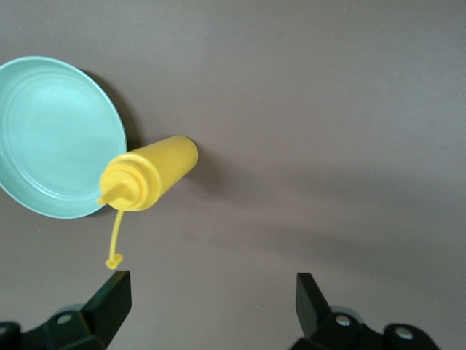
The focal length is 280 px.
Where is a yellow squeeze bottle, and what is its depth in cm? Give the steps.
Position in the image: (136, 178)
Edge pixels: (105, 169), (151, 205)
Apparent size = √((151 - 105)² + (205 - 169)²) = 58 px
Actual size ≈ 4.3 cm
Distance = focal length · actual size / apparent size = 280 · 4.3 / 58 = 20.8 cm
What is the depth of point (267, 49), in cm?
30.9
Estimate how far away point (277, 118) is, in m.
0.326
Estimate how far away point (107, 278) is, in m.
0.418
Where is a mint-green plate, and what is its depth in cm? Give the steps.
Position in the image: (62, 131)
Edge pixels: (63, 62), (63, 218)
Apparent size = 218 - 62 = 156 px
Actual size ≈ 19.4 cm
Distance = focal length · actual size / apparent size = 280 · 19.4 / 156 = 34.8 cm
